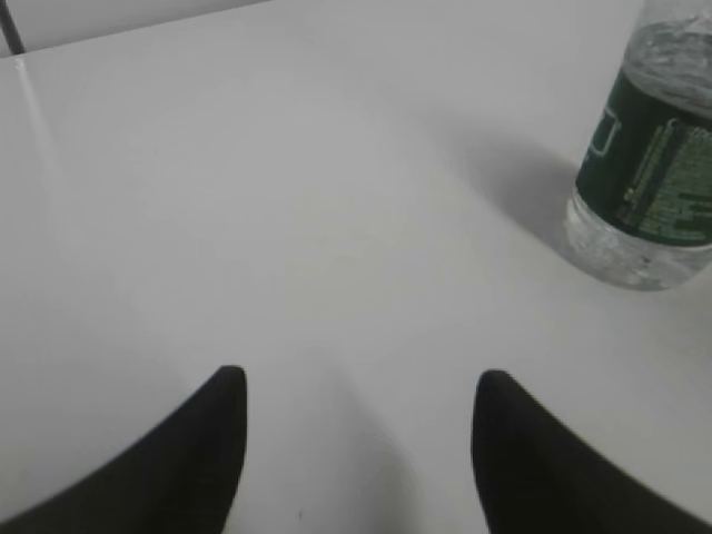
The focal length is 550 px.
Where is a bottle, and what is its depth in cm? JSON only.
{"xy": [651, 167], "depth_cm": 18.7}
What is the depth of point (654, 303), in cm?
21.5
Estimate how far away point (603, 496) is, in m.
0.074
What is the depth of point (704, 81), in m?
0.168
